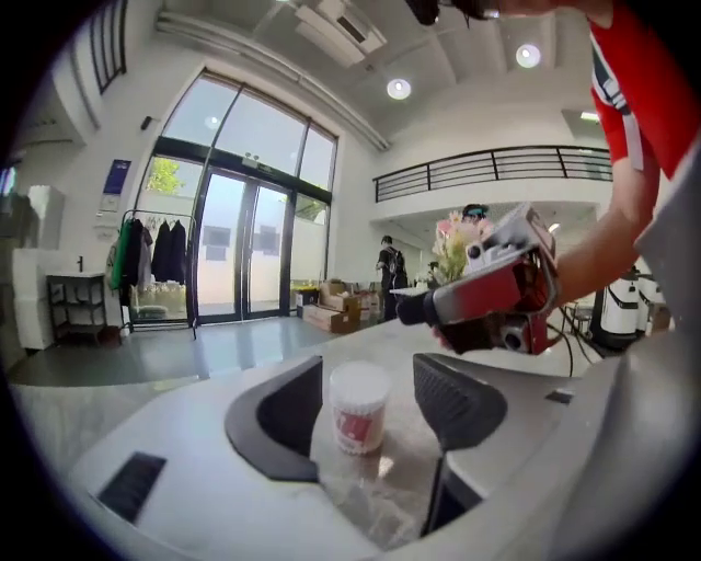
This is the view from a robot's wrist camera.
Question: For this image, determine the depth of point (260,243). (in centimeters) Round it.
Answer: 234 centimeters

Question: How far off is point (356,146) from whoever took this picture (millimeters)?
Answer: 3321 millimeters

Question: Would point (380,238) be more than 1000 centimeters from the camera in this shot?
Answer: nope

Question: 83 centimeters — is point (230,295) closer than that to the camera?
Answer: nope

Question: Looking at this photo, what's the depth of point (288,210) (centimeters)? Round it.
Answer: 261 centimeters

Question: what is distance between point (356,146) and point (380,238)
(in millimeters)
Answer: 2376 millimeters

